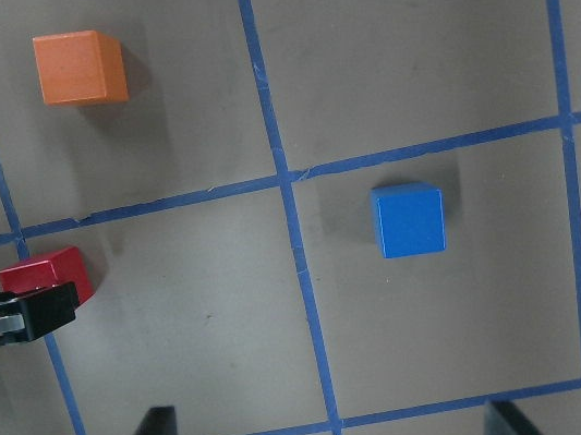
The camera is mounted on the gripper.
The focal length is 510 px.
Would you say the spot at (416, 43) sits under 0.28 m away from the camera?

nope

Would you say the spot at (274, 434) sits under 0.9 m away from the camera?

yep

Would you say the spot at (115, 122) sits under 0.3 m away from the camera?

nope

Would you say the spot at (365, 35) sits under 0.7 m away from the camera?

yep

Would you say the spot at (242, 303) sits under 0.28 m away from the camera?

nope

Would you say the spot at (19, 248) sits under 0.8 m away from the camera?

yep

